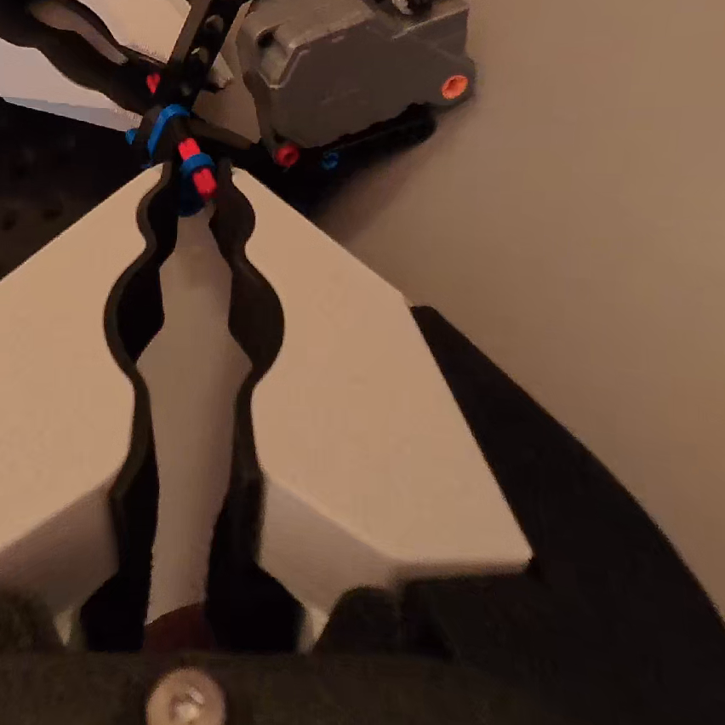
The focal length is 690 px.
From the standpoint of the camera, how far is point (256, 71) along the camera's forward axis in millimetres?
139

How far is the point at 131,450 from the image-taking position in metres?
0.073

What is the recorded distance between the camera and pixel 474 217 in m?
0.162

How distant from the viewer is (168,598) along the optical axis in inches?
6.91

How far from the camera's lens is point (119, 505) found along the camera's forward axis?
0.069 metres

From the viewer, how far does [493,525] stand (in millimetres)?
75

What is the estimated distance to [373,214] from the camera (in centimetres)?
17.4

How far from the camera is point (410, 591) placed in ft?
0.228

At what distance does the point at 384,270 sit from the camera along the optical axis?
0.169 m
